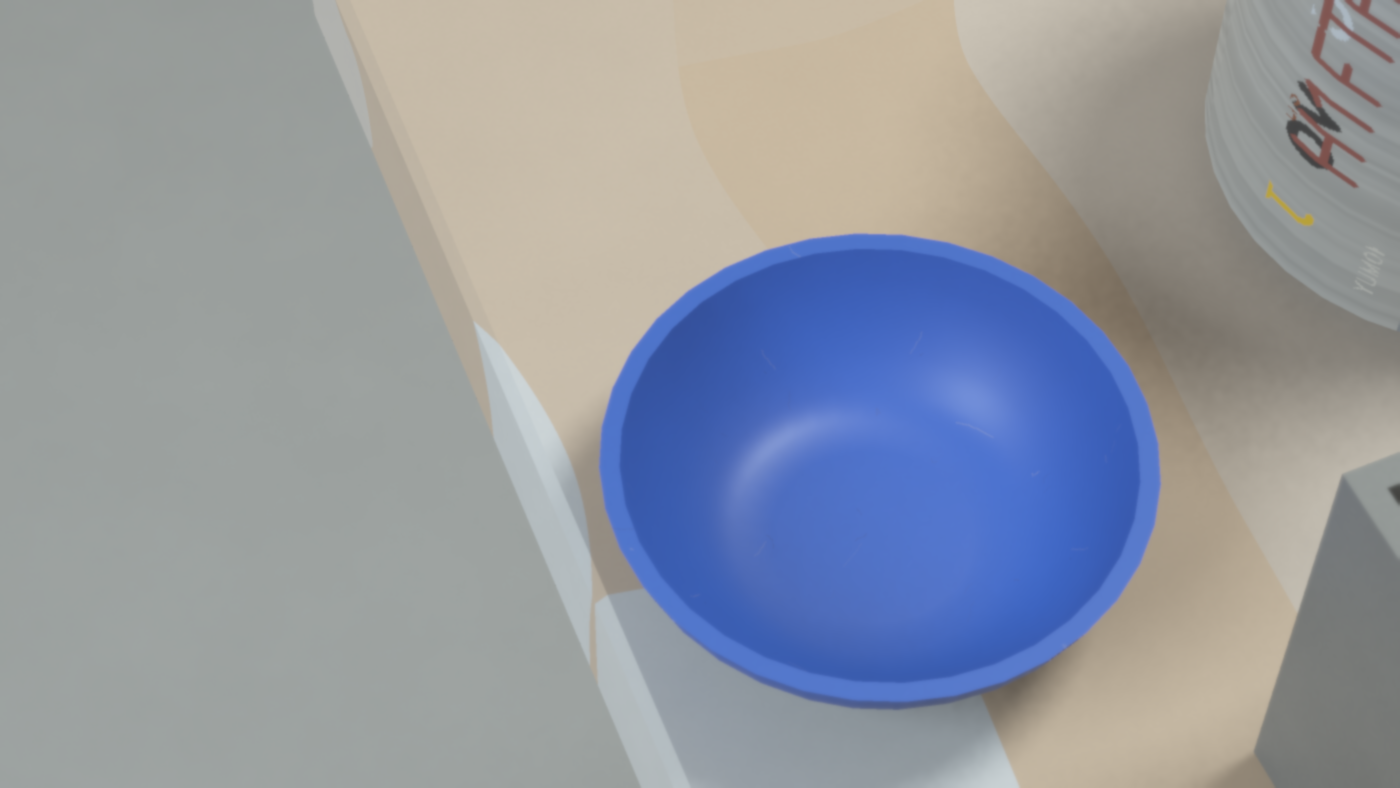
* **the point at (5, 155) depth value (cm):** 146.9
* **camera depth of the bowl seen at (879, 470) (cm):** 48.2
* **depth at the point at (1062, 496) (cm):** 47.2
